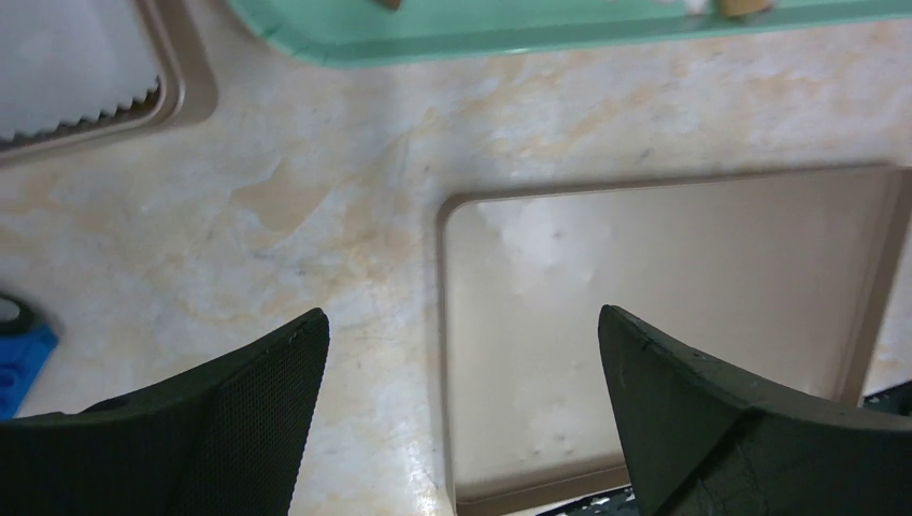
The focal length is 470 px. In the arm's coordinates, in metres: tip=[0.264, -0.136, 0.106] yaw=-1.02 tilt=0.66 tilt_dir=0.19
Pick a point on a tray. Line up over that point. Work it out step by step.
Tray: at (337, 32)
Going straight down, the gripper lands at: (414, 250)
Gap right in the picture ≈ -0.033 m
Gap up in the picture ≈ 0.098 m
Picture right, in the arm's axes = (cos(yaw), sin(yaw)) = (cos(-1.02), sin(-1.02)) = (0.523, -0.852)
Picture up, in the arm's axes = (-sin(yaw), cos(yaw)) = (0.852, 0.523)
Move = gap right * picture right + gap up * picture up = -0.033 * (0.523, -0.852) + 0.098 * (0.852, 0.523) = (0.066, 0.079) m
New position = tip + move = (0.264, -0.136) + (0.066, 0.079) = (0.330, -0.057) m
Length of the move = sqrt(0.066^2 + 0.079^2) = 0.103 m
Lined up before moving (within 0.02 m)? 0.103 >= 0.02, so no
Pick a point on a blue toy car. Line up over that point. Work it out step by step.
Blue toy car: at (27, 335)
Going straight down, the gripper lands at: (414, 250)
Gap right in the picture ≈ -0.160 m
Gap up in the picture ≈ -0.022 m
Picture right, in the arm's axes = (cos(yaw), sin(yaw)) = (cos(-1.02), sin(-1.02)) = (0.523, -0.852)
Picture up, in the arm's axes = (-sin(yaw), cos(yaw)) = (0.852, 0.523)
Move = gap right * picture right + gap up * picture up = -0.160 * (0.523, -0.852) + (-0.022) * (0.852, 0.523) = (-0.102, 0.125) m
New position = tip + move = (0.264, -0.136) + (-0.102, 0.125) = (0.162, -0.011) m
Length of the move = sqrt((-0.102)^2 + 0.125^2) = 0.161 m
Lined up before moving (within 0.02 m)? 0.161 >= 0.02, so no
